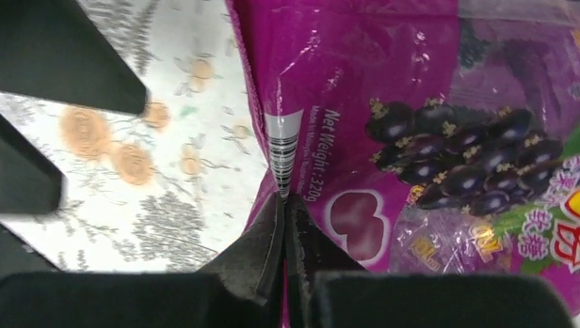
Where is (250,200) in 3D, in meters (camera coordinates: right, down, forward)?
(-0.024, 0.022, 0.250)

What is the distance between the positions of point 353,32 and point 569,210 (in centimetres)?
11.2

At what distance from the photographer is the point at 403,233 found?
6.18 inches

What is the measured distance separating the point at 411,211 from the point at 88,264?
0.250 metres

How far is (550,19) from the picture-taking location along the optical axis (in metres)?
0.140

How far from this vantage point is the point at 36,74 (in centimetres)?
16.9

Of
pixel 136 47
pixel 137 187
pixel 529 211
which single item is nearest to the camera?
pixel 529 211

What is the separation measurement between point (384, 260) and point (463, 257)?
0.105 feet

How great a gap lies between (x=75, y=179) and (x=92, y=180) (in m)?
0.014

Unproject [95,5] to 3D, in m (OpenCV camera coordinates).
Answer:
(-0.118, -0.097, 0.243)

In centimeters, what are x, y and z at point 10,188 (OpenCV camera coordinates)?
(-6.2, 0.5, 9.0)

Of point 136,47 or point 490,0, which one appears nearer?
point 490,0

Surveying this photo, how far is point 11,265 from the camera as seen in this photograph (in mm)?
321

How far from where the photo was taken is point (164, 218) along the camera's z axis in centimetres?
27.2

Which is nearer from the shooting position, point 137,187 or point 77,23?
point 77,23

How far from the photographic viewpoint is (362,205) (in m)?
0.152

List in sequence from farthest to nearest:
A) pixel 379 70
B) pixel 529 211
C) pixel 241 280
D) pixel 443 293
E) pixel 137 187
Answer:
pixel 137 187 > pixel 529 211 > pixel 379 70 > pixel 241 280 > pixel 443 293

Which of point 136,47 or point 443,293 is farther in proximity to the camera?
point 136,47

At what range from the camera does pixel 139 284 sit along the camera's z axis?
0.110 ft

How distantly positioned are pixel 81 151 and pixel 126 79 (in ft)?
0.421

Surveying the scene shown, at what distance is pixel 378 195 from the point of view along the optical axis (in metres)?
0.152

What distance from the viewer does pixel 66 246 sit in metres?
0.303

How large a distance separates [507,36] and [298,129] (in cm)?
8.0
